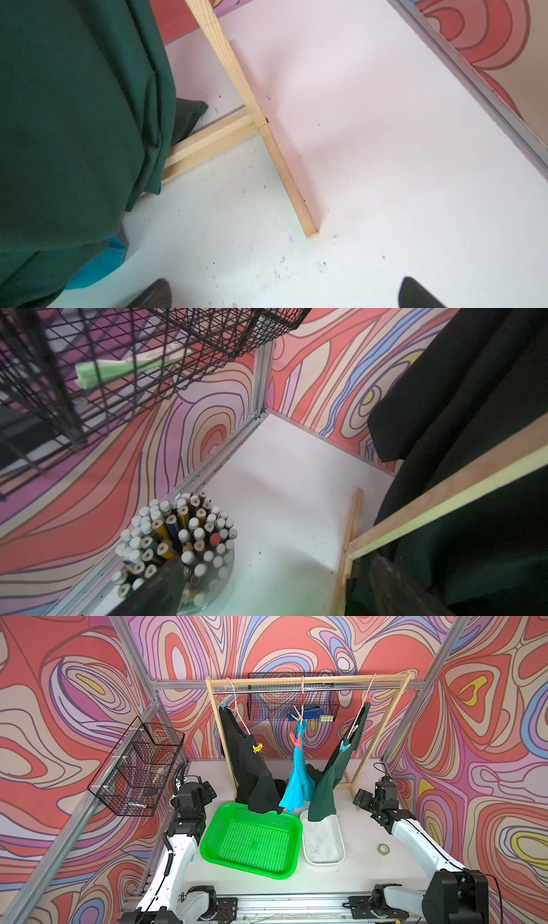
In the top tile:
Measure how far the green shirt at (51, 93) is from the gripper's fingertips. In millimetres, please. 167 millimetres.
